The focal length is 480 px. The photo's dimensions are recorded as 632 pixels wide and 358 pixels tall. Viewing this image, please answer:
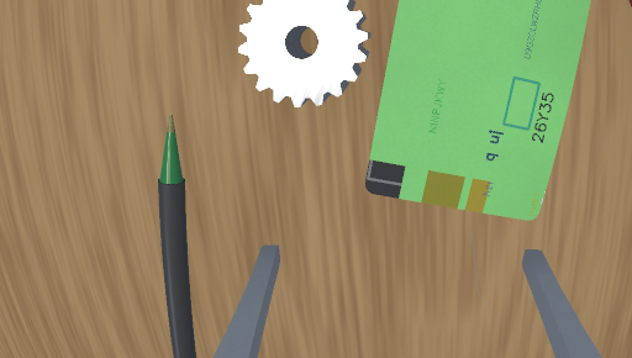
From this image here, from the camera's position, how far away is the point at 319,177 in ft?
0.462

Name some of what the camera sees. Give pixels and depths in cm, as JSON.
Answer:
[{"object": "card", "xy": [480, 61], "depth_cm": 12.3}, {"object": "gear", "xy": [284, 43], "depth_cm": 11.0}, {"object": "pen", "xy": [177, 264], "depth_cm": 14.8}]

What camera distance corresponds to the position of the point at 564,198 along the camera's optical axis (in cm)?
13.2

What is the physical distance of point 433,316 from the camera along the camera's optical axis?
150 mm

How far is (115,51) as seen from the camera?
0.454 feet

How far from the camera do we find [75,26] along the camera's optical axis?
13.8cm

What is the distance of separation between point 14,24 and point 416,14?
0.136m

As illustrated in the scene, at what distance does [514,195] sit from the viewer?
0.437 ft

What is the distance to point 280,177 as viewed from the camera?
14.3 centimetres

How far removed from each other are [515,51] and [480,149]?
30 mm

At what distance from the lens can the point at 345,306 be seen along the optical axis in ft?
0.503

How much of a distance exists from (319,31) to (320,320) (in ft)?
0.311

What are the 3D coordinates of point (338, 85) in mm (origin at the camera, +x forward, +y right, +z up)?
(111, 5, 22)

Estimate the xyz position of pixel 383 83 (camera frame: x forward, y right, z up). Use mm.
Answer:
(130, 18, 26)
